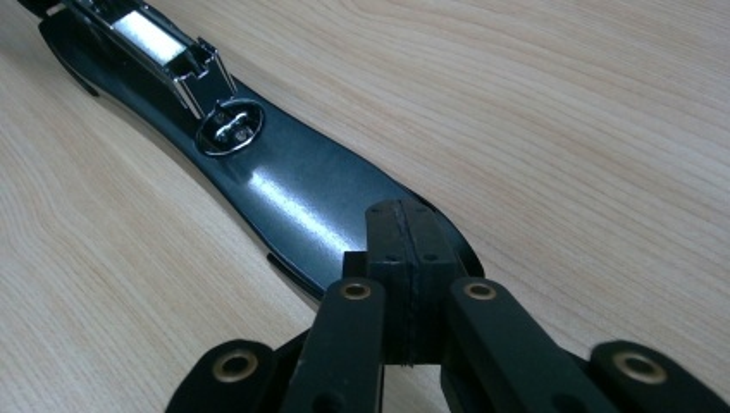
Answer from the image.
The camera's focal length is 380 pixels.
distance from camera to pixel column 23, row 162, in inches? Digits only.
6.5
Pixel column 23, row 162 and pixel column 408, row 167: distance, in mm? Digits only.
171
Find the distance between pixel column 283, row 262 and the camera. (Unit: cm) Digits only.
12.4
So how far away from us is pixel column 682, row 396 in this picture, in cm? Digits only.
4.8
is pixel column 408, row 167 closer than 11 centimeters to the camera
No.
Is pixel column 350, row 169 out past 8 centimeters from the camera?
Yes.
